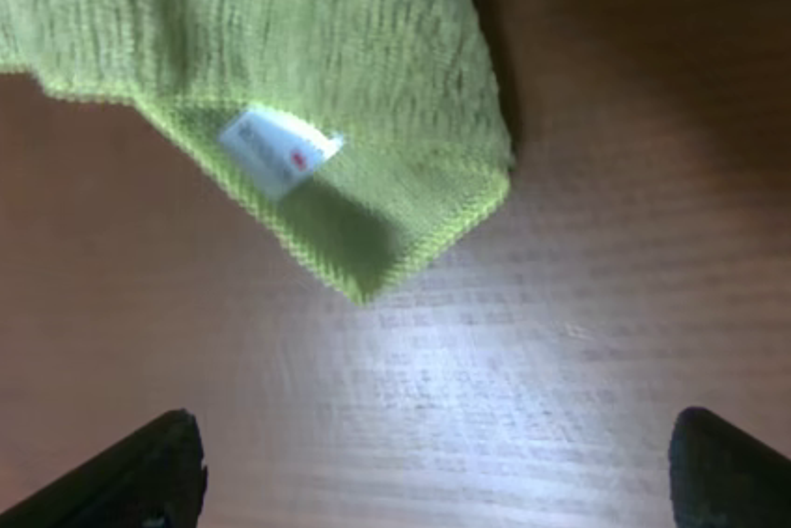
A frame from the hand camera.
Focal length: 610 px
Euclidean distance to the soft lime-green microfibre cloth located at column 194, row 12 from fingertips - 10.4 cm
